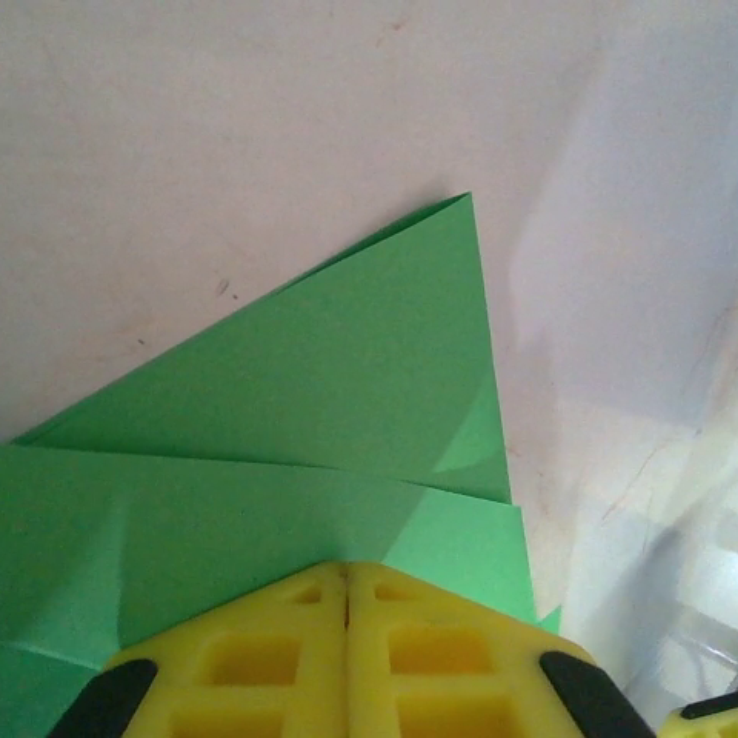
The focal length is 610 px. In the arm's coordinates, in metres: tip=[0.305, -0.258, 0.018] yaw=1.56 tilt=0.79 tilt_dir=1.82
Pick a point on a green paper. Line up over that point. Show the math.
Green paper: pixel (359, 369)
Where the gripper would land: (340, 588)
Error right in the picture ≈ 0.002 m
Error up in the picture ≈ 0.036 m
Picture right, in the arm's axes = (cos(yaw), sin(yaw)) = (cos(1.56), sin(1.56)) = (0.011, 1.000)
Picture up, in the arm's axes = (-sin(yaw), cos(yaw)) = (-1.000, 0.011)
Move = error right * picture right + error up * picture up = 0.002 * (0.011, 1.000) + 0.036 * (-1.000, 0.011) = (-0.036, 0.002) m
Target = tip + move = (0.305, -0.258) + (-0.036, 0.002) = (0.269, -0.256) m
Length of the move = sqrt((-0.036)^2 + 0.002^2) = 0.036 m
Lined up already (within 0.02 m)? 0.036 >= 0.02, so no
